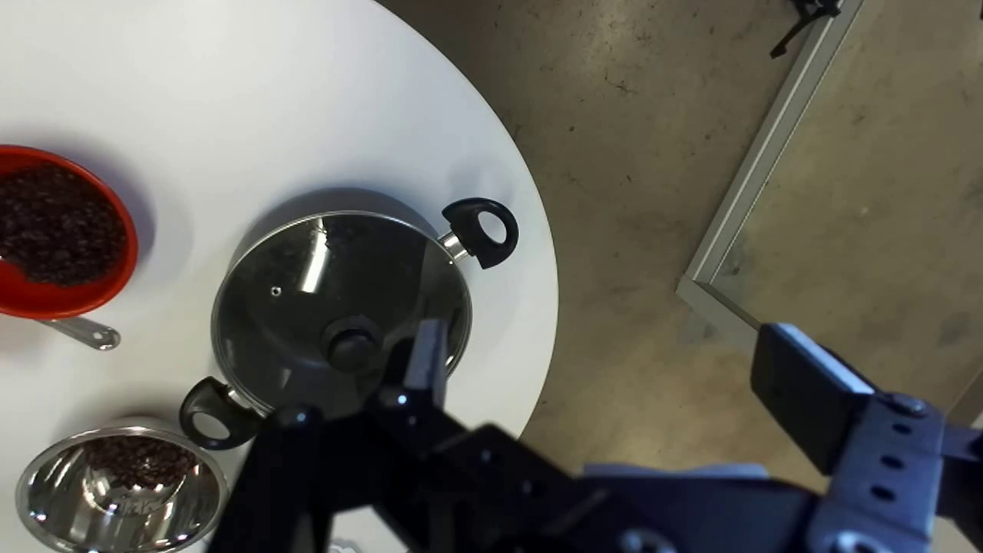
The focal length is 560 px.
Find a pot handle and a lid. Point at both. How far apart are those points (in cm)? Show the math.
Pot handle: at (462, 212), depth ≈ 53.4 cm
Lid: at (332, 290), depth ≈ 52.4 cm
Offset in the image plane ≈ 14.1 cm
Depth offset = 53.4 - 52.4 = 1.0 cm
Distance = sqrt(offset in the image plane^2 + depth offset^2) = sqrt(14.1^2 + 1.0^2) = 14.1 cm
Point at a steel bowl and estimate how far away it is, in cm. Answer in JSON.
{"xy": [90, 511], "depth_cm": 61.1}
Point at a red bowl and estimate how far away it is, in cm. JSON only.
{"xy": [32, 300], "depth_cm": 47.9}
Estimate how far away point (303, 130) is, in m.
0.56
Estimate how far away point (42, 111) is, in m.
0.49
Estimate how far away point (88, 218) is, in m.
0.51
